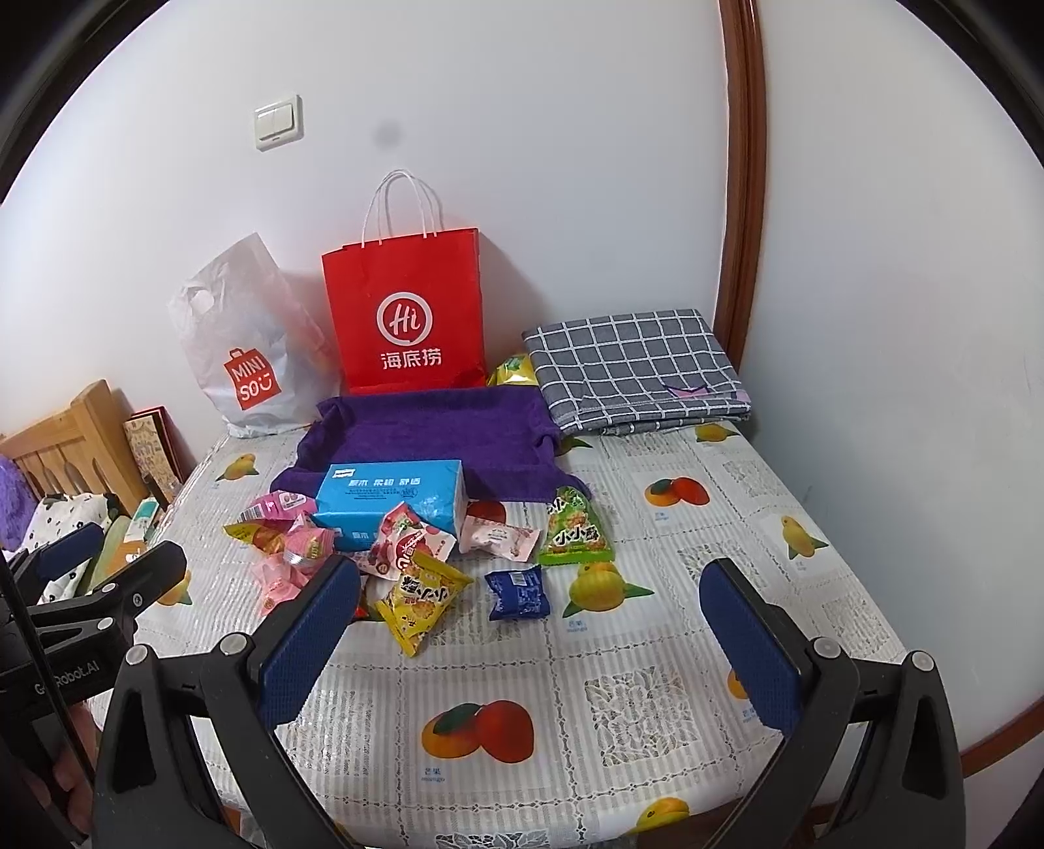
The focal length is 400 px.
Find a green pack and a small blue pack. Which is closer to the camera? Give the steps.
Green pack: at (575, 533), depth ~ 37.1 cm
Small blue pack: at (517, 593), depth ~ 32.5 cm
Comparison: 32.5 < 37.1
Closer to the camera: small blue pack
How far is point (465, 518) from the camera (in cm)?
42.1
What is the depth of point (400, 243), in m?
0.487
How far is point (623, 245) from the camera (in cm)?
62.6
